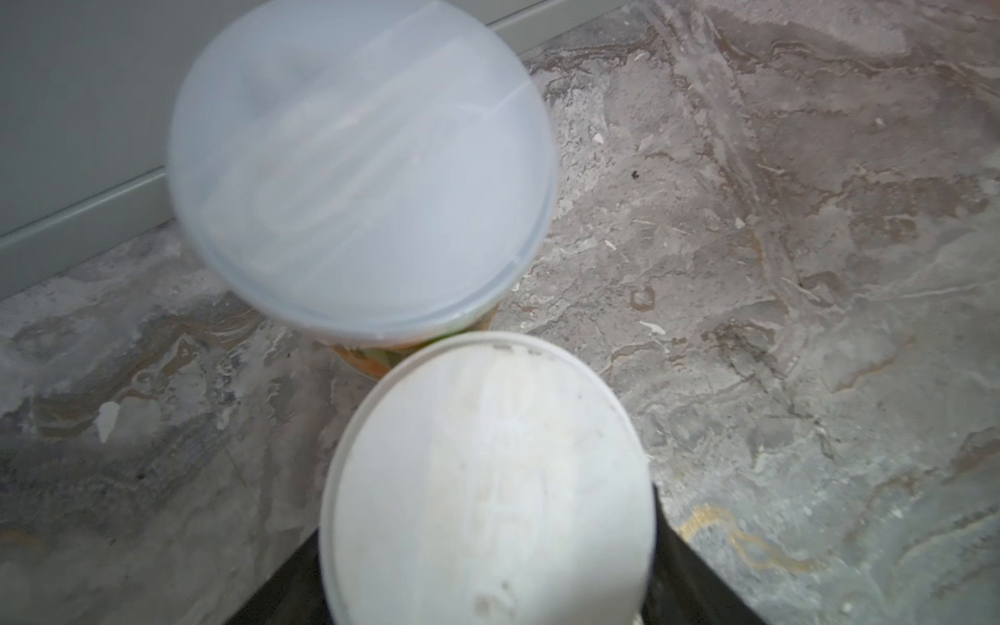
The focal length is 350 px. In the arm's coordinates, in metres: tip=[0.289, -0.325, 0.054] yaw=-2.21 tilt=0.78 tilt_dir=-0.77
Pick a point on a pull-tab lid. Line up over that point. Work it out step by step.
Pull-tab lid: pixel (362, 165)
Going straight down, the gripper lands at: (486, 525)
Error right in the picture: about -0.030 m
Error up in the picture: about 0.067 m
Picture right, in the arm's axes = (cos(yaw), sin(yaw)) = (cos(-2.21), sin(-2.21)) = (-0.597, -0.803)
Picture up, in the arm's axes = (-sin(yaw), cos(yaw)) = (0.803, -0.597)
Move = error right * picture right + error up * picture up = -0.030 * (-0.597, -0.803) + 0.067 * (0.803, -0.597) = (0.072, -0.016) m
Goal = tip + move = (0.289, -0.325) + (0.072, -0.016) = (0.361, -0.341) m
Length of the move = sqrt(0.072^2 + (-0.016)^2) = 0.074 m
Lined up already (within 0.02 m)? 0.074 >= 0.02, so no
